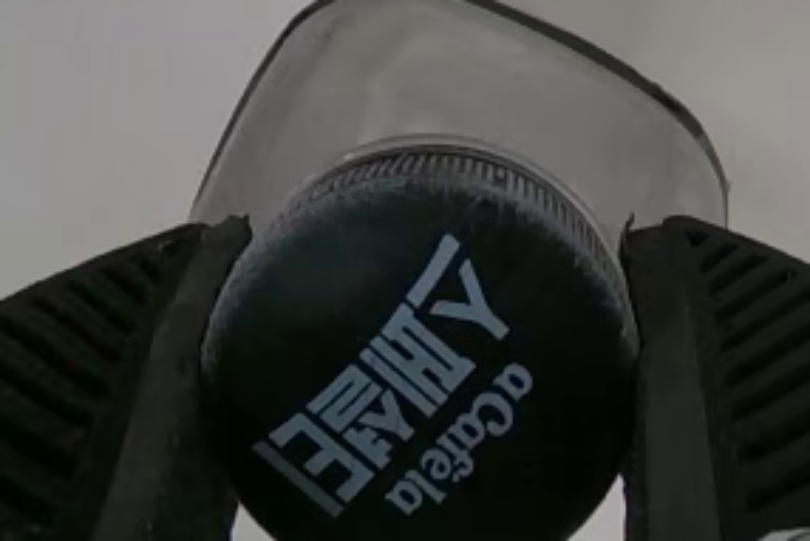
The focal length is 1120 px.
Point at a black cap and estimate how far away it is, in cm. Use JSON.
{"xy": [417, 361], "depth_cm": 9.6}
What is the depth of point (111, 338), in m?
0.10
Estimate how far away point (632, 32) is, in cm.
29.5
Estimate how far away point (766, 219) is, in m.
0.30
